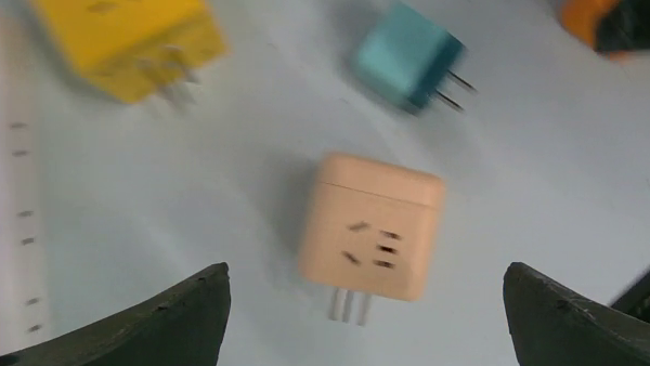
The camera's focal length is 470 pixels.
[request] Seen from the wrist camera, is moving the small teal cube @ (x=406, y=56) toward the yellow adapter a move to the right or to the left?
[reply] left
[request] Looking at the gripper camera image, is the small teal cube @ (x=406, y=56) narrower than 1 inch? Write 1 for yes and 0 for no.
[reply] 0
